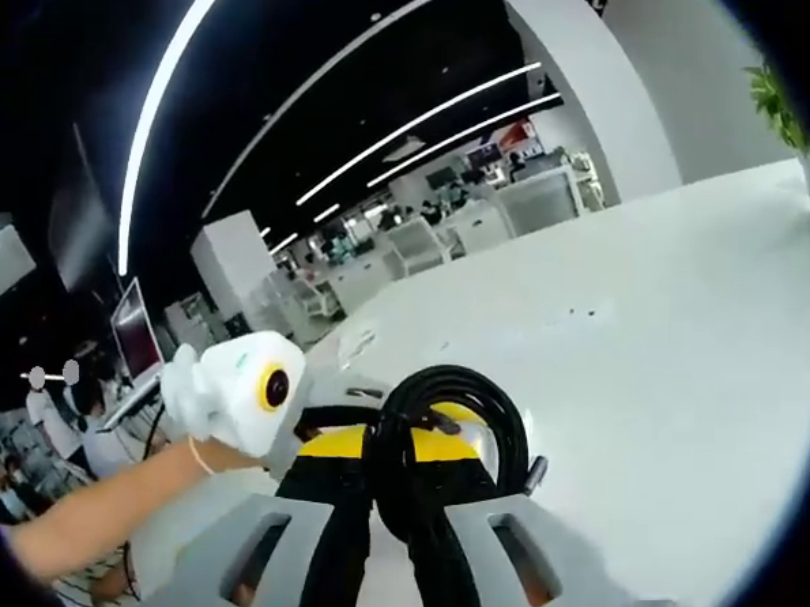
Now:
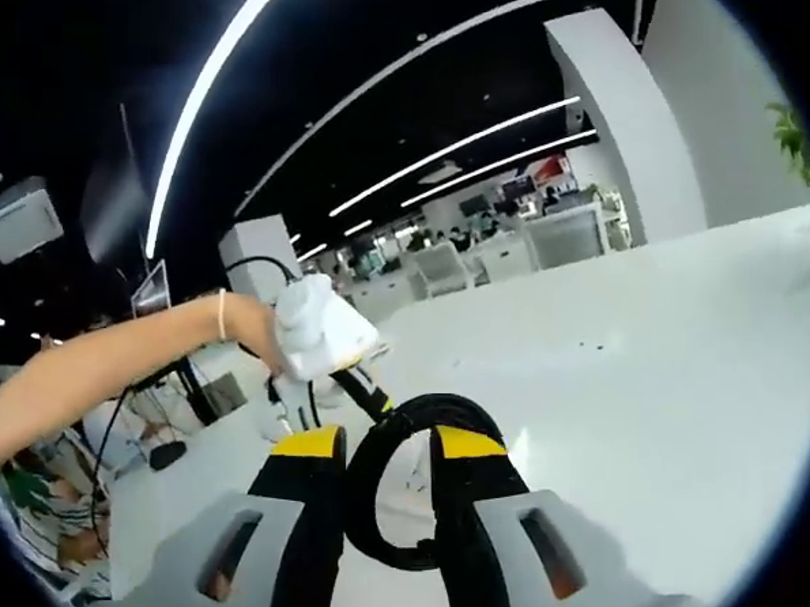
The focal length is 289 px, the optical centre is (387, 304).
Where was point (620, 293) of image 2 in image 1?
[601, 256]
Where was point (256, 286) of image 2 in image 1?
[232, 285]
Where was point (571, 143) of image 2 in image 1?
[534, 108]
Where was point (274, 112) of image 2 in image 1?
[230, 108]
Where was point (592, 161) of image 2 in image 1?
[558, 124]
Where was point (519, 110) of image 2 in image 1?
[479, 80]
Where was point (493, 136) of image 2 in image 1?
[454, 108]
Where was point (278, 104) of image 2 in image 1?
[234, 99]
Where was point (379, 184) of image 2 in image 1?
[343, 167]
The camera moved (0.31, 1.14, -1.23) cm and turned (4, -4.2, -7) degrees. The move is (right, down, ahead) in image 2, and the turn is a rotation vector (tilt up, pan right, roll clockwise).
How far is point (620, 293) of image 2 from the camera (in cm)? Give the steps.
Same point in image 1: (601, 256)
Lens distortion: too large to triangulate
Depth ≈ 43.4 cm
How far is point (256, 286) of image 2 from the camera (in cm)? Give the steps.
Same point in image 1: (232, 285)
Lens distortion: too large to triangulate
Depth ≈ 414.2 cm
